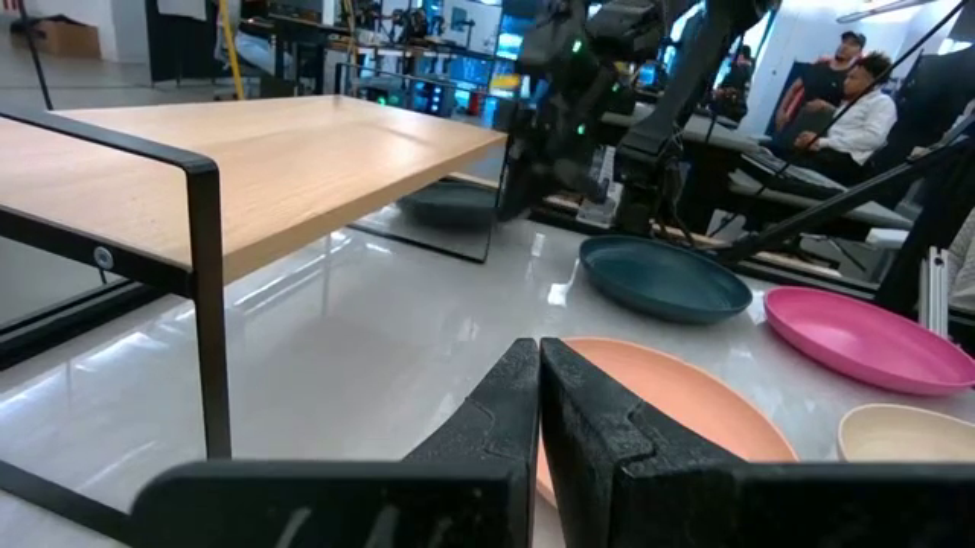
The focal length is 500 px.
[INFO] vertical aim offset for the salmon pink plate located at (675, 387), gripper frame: 15.9 centimeters down
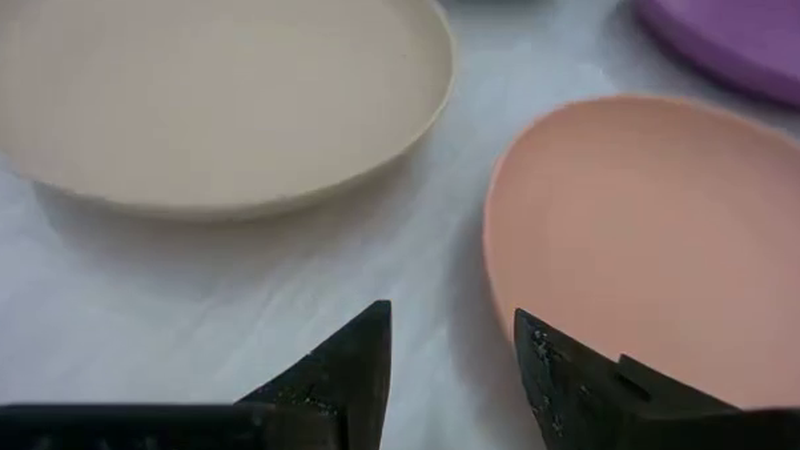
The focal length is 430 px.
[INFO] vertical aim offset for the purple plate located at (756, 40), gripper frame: 8.3 centimeters up
